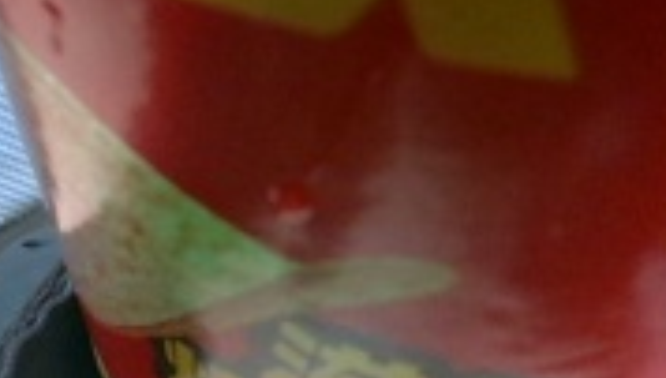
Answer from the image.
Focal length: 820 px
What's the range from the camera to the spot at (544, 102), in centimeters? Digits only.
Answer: 3.7
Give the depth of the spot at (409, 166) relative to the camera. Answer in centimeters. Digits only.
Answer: 4.1
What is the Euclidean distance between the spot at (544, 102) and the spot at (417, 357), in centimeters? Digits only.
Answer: 2.1
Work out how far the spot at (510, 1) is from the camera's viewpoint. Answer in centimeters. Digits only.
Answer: 3.4
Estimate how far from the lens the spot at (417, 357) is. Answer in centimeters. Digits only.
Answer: 5.1
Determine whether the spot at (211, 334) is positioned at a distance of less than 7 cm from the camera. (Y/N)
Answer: Y
